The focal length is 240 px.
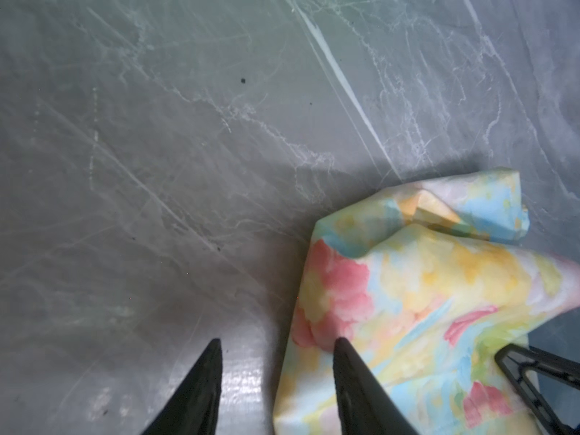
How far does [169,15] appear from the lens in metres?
0.110

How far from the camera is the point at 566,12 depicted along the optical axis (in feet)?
0.745

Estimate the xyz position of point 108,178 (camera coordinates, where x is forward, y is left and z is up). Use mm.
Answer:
(102, 78, 16)

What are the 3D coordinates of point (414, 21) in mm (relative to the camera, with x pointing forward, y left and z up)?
(163, -82, 121)

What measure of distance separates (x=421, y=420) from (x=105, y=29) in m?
0.243

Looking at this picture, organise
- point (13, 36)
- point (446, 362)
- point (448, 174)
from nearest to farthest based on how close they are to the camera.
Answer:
1. point (13, 36)
2. point (446, 362)
3. point (448, 174)

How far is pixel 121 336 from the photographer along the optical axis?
104 mm

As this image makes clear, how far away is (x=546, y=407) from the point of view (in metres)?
0.164

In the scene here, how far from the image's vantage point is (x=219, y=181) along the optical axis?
0.389 feet

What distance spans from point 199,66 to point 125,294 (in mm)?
104

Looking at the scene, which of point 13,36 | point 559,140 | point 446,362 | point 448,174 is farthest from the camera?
point 559,140

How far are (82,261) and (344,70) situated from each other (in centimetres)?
16.1

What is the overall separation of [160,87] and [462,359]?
21.8cm

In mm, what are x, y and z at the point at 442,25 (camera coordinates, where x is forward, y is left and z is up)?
(172, -106, 125)

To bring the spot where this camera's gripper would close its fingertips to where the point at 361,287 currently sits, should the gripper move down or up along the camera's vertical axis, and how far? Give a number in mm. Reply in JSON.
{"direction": "up", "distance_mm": 24}

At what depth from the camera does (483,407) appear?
6.32 inches

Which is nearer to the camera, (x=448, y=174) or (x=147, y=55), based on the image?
(x=147, y=55)

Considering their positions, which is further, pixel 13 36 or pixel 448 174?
pixel 448 174

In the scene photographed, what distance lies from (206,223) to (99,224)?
1.72 inches

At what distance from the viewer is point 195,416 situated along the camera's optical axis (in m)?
0.064

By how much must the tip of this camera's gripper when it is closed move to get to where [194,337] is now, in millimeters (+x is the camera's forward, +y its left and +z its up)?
(20, 41, -4)

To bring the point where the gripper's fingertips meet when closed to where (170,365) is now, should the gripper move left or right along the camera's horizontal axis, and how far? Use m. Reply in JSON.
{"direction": "left", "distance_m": 0.051}

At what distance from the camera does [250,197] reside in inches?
4.89

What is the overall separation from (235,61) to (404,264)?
0.120 m

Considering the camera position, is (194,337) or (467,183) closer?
(194,337)

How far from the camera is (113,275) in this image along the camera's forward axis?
4.05 inches

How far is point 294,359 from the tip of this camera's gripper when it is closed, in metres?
0.019
